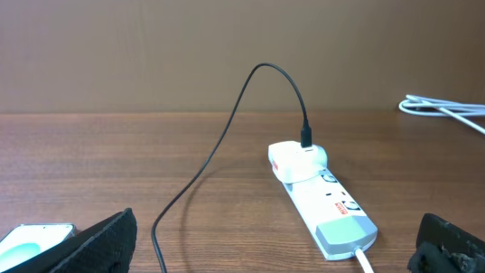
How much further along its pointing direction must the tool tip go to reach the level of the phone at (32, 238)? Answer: 15.6 cm.
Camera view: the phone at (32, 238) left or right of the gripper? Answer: From what I can see, left.
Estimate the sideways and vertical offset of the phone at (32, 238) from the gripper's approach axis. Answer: The gripper should go 26.3 cm left and 17.3 cm down.
